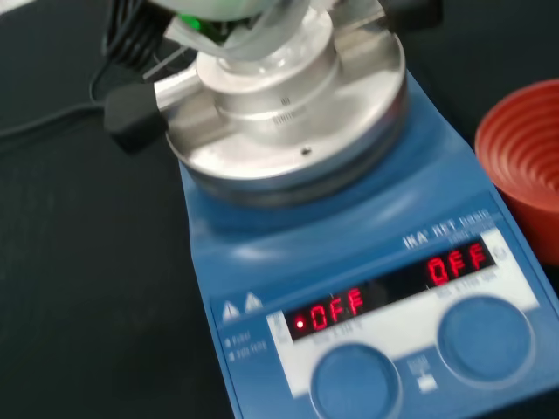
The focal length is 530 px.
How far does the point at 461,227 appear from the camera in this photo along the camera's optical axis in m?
0.28

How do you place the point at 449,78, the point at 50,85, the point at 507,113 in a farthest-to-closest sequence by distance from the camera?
the point at 50,85, the point at 449,78, the point at 507,113

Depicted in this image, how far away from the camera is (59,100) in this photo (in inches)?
21.28

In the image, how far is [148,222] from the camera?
0.40 metres

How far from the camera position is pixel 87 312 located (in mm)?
364

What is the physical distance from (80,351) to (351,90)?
235 mm

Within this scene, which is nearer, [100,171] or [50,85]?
[100,171]

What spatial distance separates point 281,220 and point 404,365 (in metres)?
0.11

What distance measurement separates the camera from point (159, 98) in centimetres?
31.1

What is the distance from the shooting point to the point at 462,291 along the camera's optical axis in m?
0.26

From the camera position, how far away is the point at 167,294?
1.162 ft

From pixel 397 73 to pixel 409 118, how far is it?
4.2cm

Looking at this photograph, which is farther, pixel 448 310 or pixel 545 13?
pixel 545 13

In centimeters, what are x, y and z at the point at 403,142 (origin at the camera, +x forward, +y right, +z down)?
(31.8, 7.2, -4.0)

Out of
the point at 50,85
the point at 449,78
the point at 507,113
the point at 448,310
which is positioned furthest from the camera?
the point at 50,85

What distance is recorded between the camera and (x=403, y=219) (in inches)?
11.28

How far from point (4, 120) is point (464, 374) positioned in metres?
0.50

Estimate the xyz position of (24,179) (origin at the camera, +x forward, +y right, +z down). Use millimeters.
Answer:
(475, -227, -27)

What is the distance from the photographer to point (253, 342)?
10.77 inches

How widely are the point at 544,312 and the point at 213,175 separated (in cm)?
18.1

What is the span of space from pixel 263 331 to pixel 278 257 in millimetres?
42

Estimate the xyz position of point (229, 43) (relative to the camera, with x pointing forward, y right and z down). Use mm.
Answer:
(249, -25, -78)

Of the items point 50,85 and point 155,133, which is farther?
point 50,85
